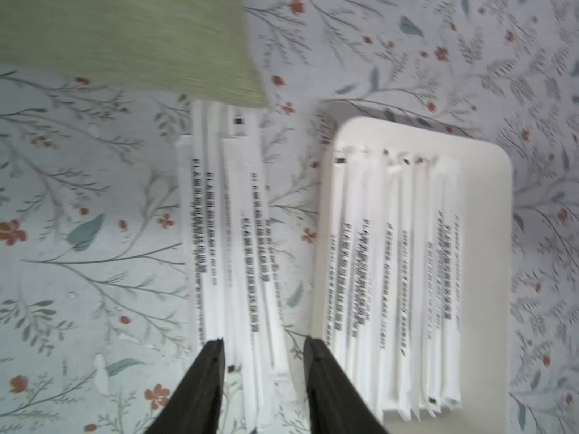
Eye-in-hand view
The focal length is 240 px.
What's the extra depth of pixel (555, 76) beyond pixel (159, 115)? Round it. 13 cm
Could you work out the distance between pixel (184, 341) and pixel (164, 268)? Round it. 6 cm
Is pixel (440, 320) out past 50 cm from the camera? No
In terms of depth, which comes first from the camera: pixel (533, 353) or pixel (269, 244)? Pixel (269, 244)
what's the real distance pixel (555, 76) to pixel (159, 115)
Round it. 46 cm
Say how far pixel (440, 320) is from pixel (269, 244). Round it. 19 cm
